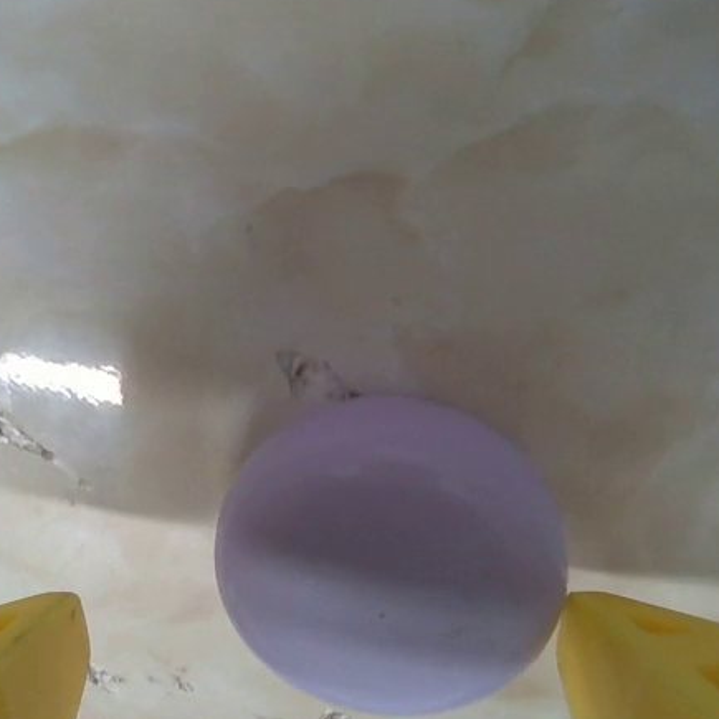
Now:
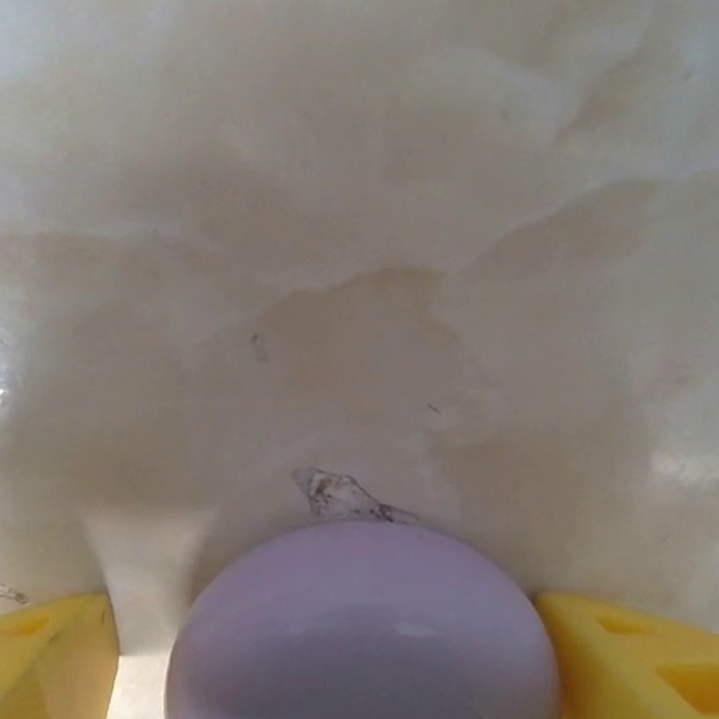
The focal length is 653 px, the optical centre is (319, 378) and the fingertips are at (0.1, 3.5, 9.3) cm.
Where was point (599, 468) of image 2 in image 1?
[544, 371]
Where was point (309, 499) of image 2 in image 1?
[290, 382]
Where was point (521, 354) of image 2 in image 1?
[474, 257]
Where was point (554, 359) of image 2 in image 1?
[503, 264]
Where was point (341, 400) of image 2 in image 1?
[319, 290]
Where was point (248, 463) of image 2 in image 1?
[240, 343]
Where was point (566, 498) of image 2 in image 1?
[514, 397]
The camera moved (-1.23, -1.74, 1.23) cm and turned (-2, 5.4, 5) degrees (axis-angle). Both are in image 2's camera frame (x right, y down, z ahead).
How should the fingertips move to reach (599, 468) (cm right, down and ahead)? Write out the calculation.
Match in image 1: (544, 371)
Lens distortion: small
With the camera's turn undone = (544, 371) rotated by (2, -5.4, -5) degrees = (475, 332)
Parallax in y = 332 − 468 = -136 px
Pixels from centre = 332 − 378 = -46 px
Depth = (focal length × move down − pixels from centre × move ahead) / parallax = (653 × (-1.74) − (-46) × 1.23) / (-136) = (-1136.22 − (-56.58)) / (-136) = -1079.64 / (-136) = 7.9 cm
Right of the camera = (x − centre x) × depth / focal length = (599 − 319) × 7.9 / 653 = 3.4 cm
Down from the camera = (y − centre y) × depth / focal length = (468 − 378) × 7.9 / 653 = 1.1 cm
From the fingertips = (right, down, depth) − fingertips = (3.4, 1.1, 7.9) − (0.1, 3.5, 9.3) = (3.3, -2.4, -1.4) cm
Would closing now pinch that exact spot? no
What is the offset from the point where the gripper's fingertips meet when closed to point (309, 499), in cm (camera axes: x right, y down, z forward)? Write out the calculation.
Match in image 1: (290, 382)
Lens distortion: small
With the camera's turn undone = (290, 382) rotated by (2, -5.4, -5) degrees = (227, 364)
Parallax in y = 364 − 499 = -135 px
Pixels from centre = 364 − 378 = -14 px
Depth = (focal length × move down − pixels from centre × move ahead) / parallax = (653 × (-1.74) − (-14) × 1.23) / (-135) = (-1136.22 − (-17.22)) / (-135) = -1119 / (-135) = 8.3 cm
Right of the camera = (x − centre x) × depth / focal length = (309 − 319) × 8.3 / 653 = -0.1 cm
Down from the camera = (y − centre y) × depth / focal length = (499 − 378) × 8.3 / 653 = 1.5 cm
From the fingertips = (right, down, depth) − fingertips = (-0.1, 1.5, 8.3) − (0.1, 3.5, 9.3) = (-0.2, -2.0, -1.0) cm
Would closing now pinch that exact spot? no
